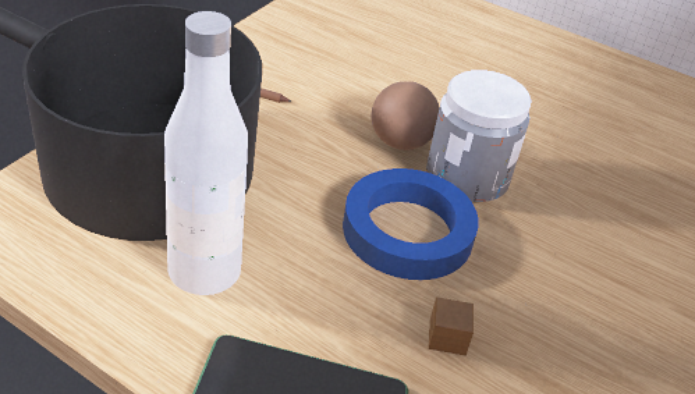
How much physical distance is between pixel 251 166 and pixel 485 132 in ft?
0.68

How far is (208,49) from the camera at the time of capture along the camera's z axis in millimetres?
541

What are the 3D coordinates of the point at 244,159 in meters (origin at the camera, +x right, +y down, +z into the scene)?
(-0.074, -0.027, 0.610)

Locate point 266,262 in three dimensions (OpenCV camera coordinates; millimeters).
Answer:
(-67, 54, 710)

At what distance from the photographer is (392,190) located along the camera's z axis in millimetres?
773

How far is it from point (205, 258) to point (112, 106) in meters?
0.26

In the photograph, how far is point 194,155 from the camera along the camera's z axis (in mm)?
582

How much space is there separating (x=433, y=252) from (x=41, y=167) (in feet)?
1.11

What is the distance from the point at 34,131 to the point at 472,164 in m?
0.38

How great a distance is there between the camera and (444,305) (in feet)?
2.17

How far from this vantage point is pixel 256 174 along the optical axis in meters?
0.79

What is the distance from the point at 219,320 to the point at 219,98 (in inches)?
7.30

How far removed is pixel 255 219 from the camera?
0.75 m

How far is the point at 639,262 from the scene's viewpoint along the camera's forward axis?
2.508ft

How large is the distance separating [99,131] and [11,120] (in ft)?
4.46

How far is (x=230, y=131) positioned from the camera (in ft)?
1.92

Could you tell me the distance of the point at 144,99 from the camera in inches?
33.12

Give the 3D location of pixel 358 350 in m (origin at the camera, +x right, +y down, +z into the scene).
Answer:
(0.008, 0.115, 0.655)
